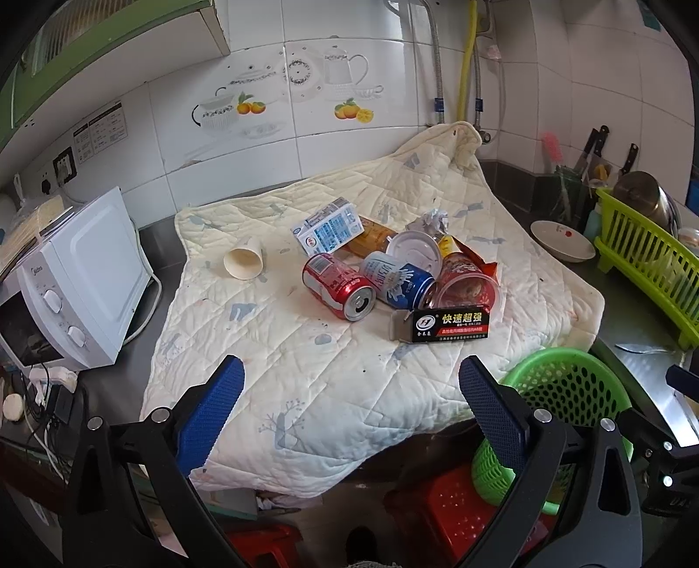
Prompt: Does a 10 cm opening suffice to grasp the red can seen at 331,281 across its width?
1. Yes
2. No
Response: 1

Prompt: Which of the cream quilted cloth or the red can seen at 331,281 is the shorter distance from the camera?
1. the red can
2. the cream quilted cloth
Response: 2

Prompt: Report the depth value at the green perforated basket seen at 564,381.
1. 63.7 cm
2. 34.0 cm
Response: 2

Prompt: I'd like the real length of the red can seen at 331,281, please.
1. 11.9 cm
2. 5.2 cm
3. 7.9 cm
4. 3.5 cm
Response: 1

